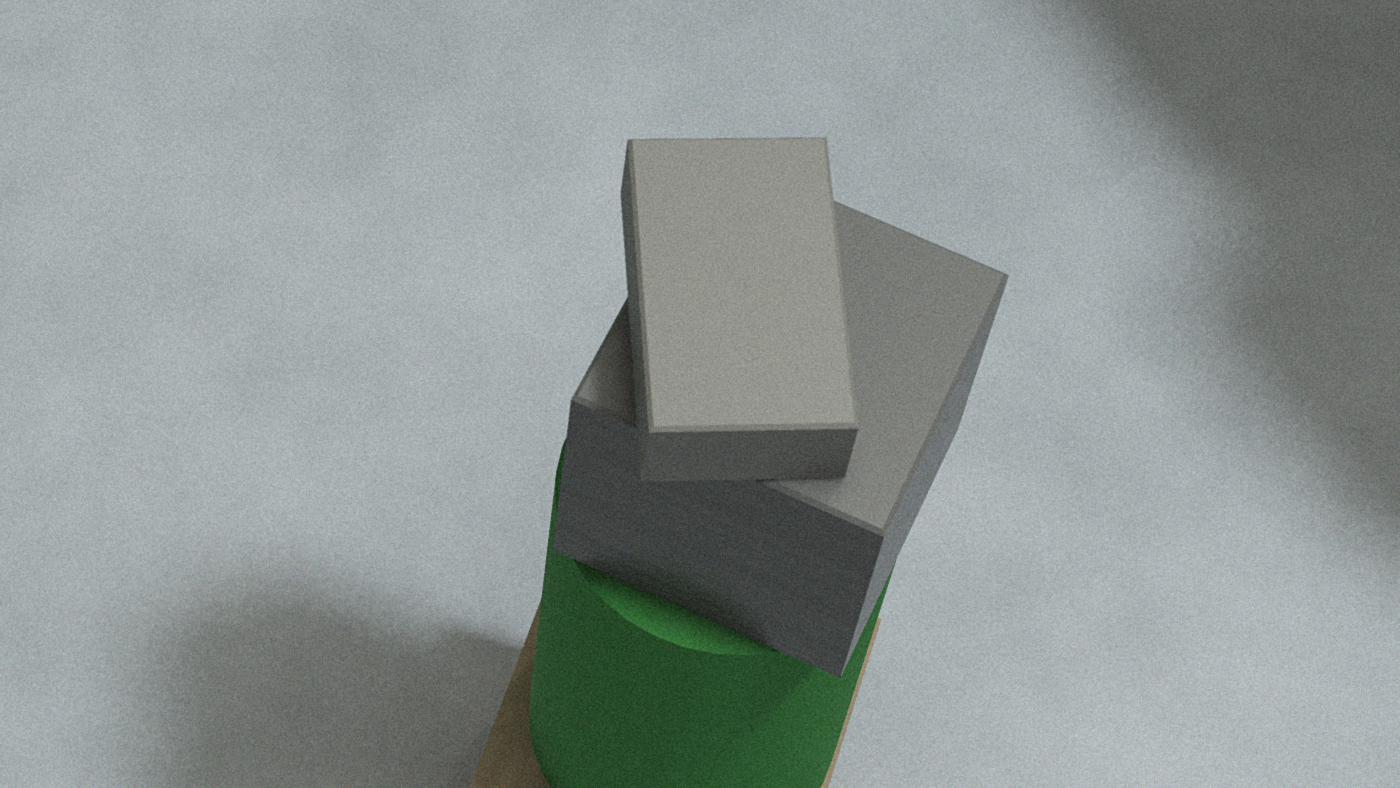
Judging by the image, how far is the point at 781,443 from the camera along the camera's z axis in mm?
378

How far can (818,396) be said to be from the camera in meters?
0.38

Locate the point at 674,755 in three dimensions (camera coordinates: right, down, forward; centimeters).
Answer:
(-0.3, 4.9, 44.9)

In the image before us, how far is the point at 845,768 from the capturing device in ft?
1.79

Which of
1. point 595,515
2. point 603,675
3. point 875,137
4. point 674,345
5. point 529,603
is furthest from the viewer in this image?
point 875,137

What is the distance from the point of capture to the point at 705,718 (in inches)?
17.20

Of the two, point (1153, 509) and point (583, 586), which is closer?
point (583, 586)

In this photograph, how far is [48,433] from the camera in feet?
1.85

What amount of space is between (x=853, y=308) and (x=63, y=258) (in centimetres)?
22.5

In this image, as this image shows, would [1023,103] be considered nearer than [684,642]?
No

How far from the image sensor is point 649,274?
15.09 inches

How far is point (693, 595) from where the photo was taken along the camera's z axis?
16.43 inches

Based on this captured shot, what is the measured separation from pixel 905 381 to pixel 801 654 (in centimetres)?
4.3

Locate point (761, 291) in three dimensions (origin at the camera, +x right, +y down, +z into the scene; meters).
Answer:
(0.007, -0.012, 0.384)

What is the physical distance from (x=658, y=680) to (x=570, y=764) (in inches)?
1.78

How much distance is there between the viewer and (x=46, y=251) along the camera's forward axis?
1.906 feet

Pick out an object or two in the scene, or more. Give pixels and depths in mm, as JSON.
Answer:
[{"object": "block", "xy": [736, 310], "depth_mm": 382}]

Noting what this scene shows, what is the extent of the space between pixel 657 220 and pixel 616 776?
0.10 metres
